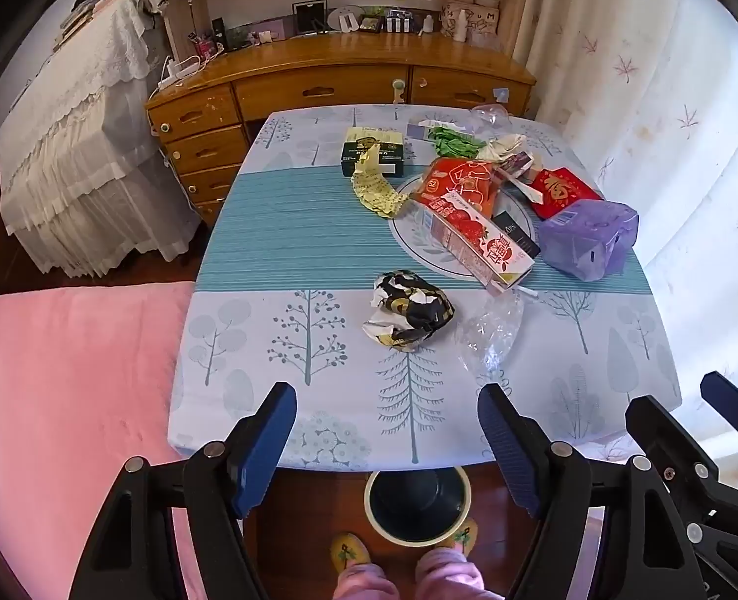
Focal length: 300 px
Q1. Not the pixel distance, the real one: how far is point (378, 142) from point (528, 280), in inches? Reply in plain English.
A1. The distance from point (378, 142) to point (528, 280) is 11.8 in.

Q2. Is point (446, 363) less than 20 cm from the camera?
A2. No

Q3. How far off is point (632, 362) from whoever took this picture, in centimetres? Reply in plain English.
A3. Looking through the camera, point (632, 362) is about 27.5 cm away.

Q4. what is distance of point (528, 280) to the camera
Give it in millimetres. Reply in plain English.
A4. In this image, the depth of point (528, 280) is roughly 337 mm.

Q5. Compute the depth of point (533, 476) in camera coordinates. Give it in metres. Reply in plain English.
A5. In this image, the depth of point (533, 476) is roughly 0.061 m.

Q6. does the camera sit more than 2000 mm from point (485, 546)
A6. No

